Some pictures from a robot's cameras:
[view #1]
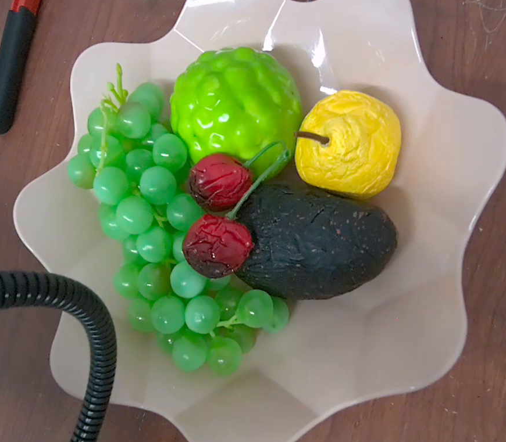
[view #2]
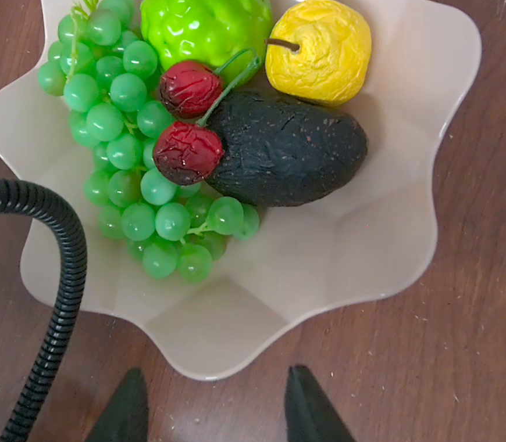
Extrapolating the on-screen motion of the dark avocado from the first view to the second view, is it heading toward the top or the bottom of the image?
The top
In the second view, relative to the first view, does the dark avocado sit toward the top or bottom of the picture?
Top
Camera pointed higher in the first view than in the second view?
Yes
